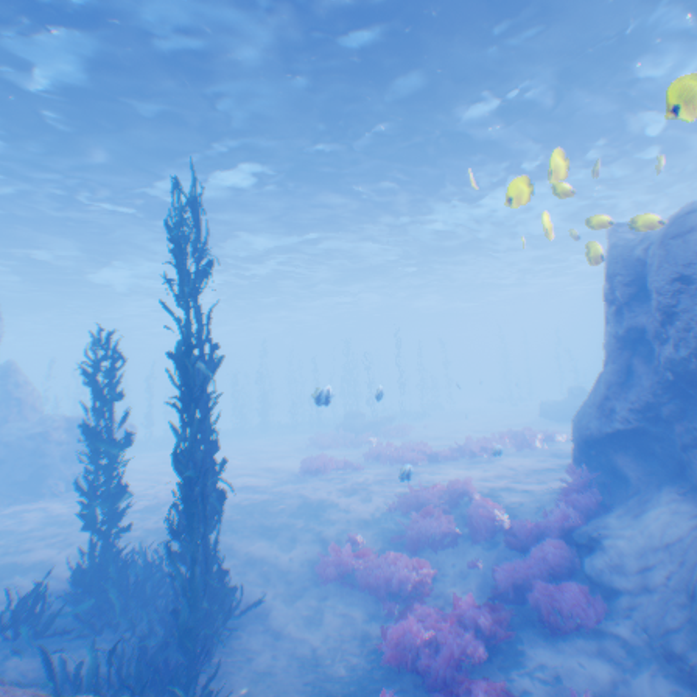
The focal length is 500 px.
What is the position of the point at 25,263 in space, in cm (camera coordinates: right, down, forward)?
(-2042, -556, 3191)

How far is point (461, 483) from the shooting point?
1488 cm

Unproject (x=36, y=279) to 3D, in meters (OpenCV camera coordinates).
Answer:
(-22.14, -5.14, 35.91)

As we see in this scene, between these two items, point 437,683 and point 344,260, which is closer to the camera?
point 437,683

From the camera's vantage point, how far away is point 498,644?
9.37 m

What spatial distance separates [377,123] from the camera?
17528 mm

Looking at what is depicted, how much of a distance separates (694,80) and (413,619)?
9178 millimetres

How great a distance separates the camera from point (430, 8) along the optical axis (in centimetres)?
1192

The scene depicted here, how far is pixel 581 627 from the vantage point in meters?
9.17

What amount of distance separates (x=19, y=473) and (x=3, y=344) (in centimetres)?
5740

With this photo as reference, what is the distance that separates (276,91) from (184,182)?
8.10m

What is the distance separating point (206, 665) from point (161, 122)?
50.8 ft

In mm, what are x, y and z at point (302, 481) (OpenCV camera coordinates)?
(-1659, 4796, 19193)

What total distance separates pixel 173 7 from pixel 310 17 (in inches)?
131

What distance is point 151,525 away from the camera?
49.7 feet

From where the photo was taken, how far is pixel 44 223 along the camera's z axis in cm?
2515

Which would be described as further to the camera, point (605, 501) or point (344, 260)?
point (344, 260)

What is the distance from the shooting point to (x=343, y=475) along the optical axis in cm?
1963

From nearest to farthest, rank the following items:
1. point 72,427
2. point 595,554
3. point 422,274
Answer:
point 595,554, point 72,427, point 422,274

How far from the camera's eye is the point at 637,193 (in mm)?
27202

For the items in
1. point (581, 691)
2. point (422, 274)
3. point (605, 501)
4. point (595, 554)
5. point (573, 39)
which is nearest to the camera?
point (581, 691)

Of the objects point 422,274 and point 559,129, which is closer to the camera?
point 559,129

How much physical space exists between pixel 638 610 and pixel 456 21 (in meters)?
13.9
